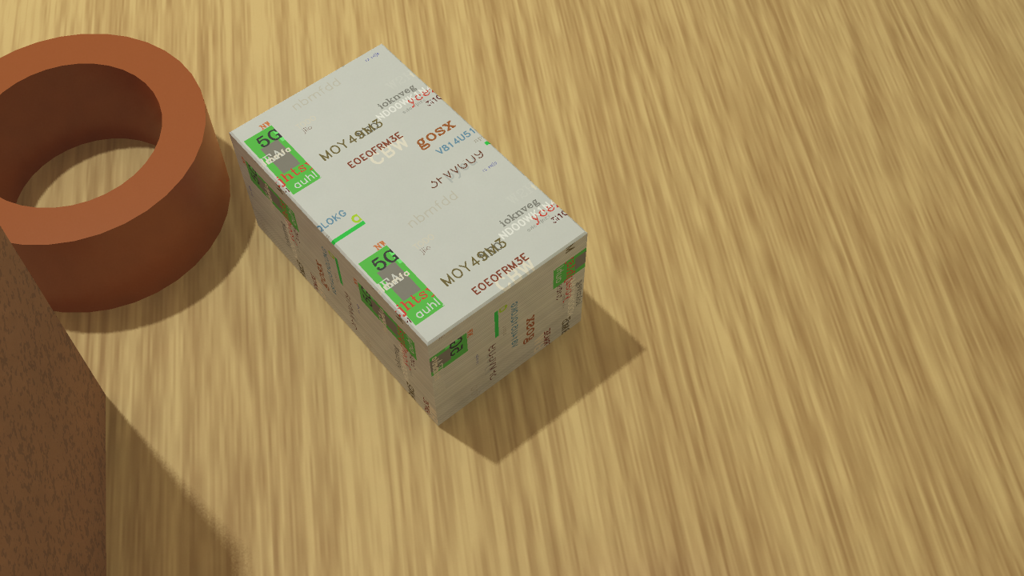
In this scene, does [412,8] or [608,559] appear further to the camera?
[412,8]

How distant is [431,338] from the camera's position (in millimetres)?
404

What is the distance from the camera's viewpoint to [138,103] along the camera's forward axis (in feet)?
1.67

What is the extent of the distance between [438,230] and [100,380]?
0.500 ft

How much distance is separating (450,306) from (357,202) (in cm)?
5.8

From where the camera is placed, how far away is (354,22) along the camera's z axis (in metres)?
0.57

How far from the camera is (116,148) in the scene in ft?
1.75

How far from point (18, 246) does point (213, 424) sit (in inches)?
3.90

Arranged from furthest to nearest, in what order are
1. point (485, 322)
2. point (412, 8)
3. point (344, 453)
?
1. point (412, 8)
2. point (344, 453)
3. point (485, 322)

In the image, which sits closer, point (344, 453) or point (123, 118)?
point (344, 453)

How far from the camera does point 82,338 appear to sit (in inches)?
18.81

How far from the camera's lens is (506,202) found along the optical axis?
0.44 m

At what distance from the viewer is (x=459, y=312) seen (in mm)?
410

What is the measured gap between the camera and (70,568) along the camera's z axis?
383mm

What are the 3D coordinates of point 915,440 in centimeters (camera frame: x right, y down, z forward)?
(15.4, 5.8, 45.0)

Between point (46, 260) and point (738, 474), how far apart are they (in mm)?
276

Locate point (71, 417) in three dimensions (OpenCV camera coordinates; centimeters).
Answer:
(-15.4, 4.5, 41.3)

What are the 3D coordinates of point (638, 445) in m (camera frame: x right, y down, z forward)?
(0.048, 0.060, 0.450)

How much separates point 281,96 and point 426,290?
0.18m

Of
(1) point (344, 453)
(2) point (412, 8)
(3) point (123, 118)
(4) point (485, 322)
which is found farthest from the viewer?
(2) point (412, 8)

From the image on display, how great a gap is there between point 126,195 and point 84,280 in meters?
0.04

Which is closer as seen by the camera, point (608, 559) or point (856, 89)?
point (608, 559)

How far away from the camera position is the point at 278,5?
58.2cm
